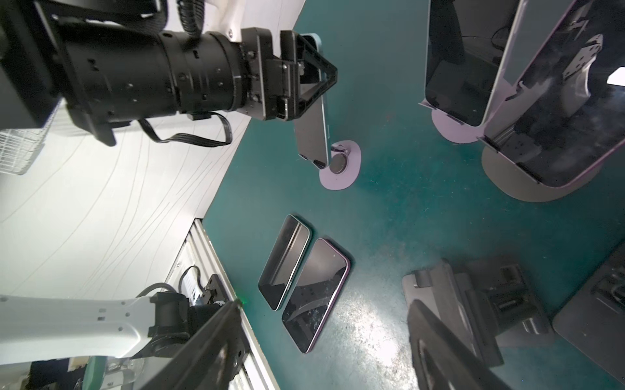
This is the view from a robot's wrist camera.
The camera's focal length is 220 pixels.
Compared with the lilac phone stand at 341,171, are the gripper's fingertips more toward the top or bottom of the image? bottom
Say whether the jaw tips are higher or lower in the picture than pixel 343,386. higher
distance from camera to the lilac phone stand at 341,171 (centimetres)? 36.5 centimetres
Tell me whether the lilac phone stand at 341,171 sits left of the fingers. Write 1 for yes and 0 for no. 0
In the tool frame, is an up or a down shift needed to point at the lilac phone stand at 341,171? down
